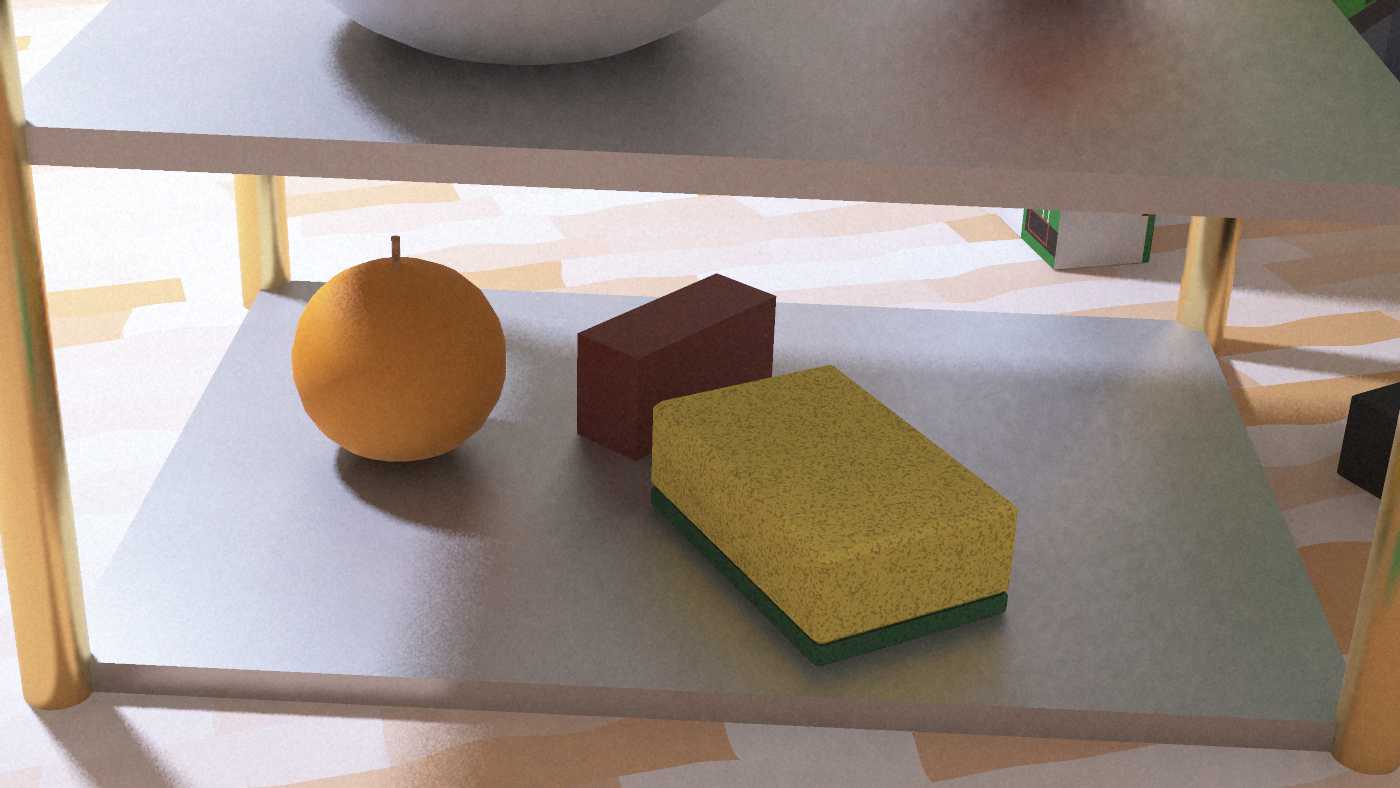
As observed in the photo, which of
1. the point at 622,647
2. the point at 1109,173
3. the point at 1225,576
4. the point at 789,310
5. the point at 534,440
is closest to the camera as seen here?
the point at 1109,173

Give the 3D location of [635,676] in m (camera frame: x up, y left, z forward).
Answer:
(-0.072, 0.016, 0.523)

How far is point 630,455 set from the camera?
62.4cm

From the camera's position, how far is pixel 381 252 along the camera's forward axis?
0.781 m

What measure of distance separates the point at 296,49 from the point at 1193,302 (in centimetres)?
34.4

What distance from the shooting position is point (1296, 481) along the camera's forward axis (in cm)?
64.5

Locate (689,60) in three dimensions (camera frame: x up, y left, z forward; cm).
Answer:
(8.3, 0.3, 51.3)

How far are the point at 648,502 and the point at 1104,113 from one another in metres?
0.186

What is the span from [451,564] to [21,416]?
0.132 metres

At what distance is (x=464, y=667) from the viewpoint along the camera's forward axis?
52.4 centimetres

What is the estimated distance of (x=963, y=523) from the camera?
1.749ft

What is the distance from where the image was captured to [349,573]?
1.845 ft

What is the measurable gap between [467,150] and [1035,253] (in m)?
0.390

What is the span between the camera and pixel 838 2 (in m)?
0.563

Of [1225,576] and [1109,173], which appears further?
[1225,576]

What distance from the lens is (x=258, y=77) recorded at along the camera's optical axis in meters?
0.491

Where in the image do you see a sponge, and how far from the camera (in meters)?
[831, 512], 0.533 meters

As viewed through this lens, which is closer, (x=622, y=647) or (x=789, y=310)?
(x=622, y=647)
